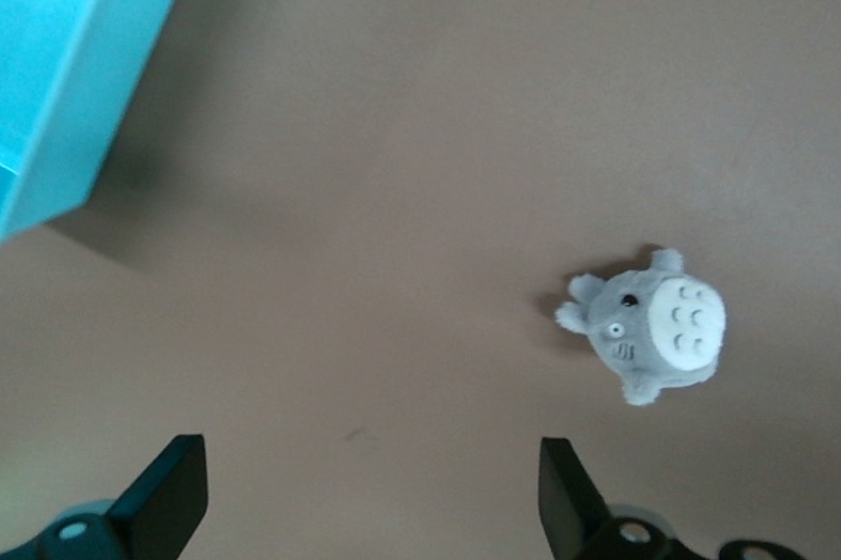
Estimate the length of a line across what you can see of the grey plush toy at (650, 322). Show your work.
True size ≈ 8.9 cm
Endpoints: (612, 278), (702, 381)
Apparent size = √((702 - 612)² + (381 - 278)²) = 137 px
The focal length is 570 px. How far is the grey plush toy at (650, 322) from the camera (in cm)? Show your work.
Depth = focal length · true size / apparent size = 570 · 8.9 / 137 = 37.0 cm
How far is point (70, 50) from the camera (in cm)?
30.4
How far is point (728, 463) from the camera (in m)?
0.474
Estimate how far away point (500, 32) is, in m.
0.393
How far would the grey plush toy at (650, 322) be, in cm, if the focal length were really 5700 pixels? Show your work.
Depth = focal length · true size / apparent size = 5700 · 8.9 / 137 = 370.3 cm
